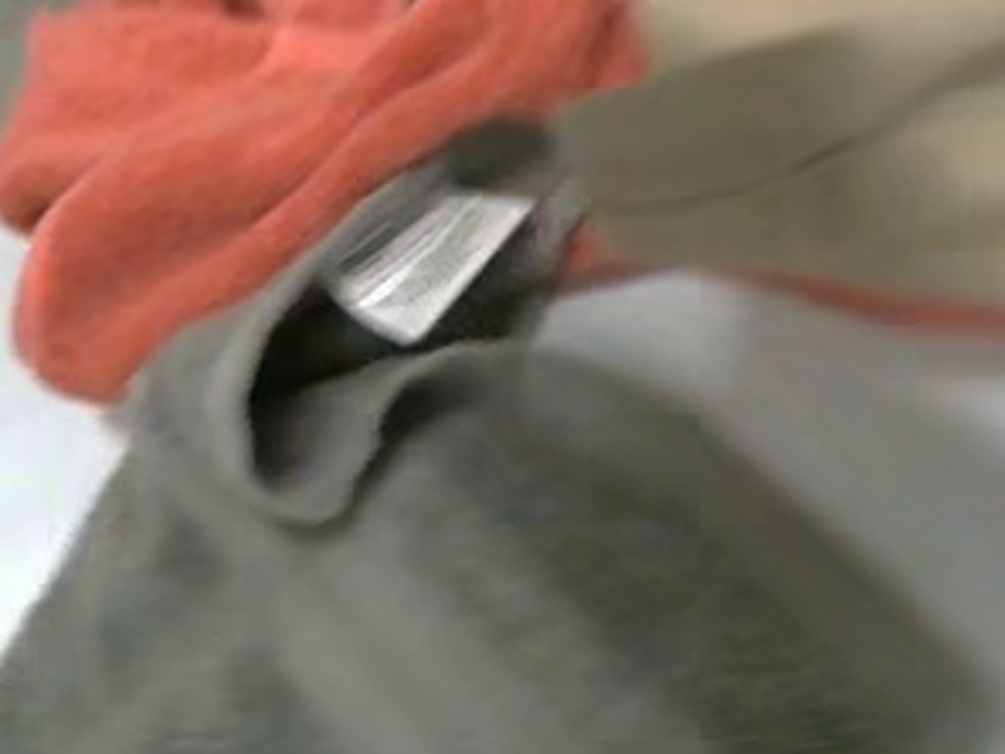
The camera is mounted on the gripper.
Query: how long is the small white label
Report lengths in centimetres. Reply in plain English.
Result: I'd guess 4.8 cm.
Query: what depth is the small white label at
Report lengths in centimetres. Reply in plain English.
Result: That's 34.1 cm.
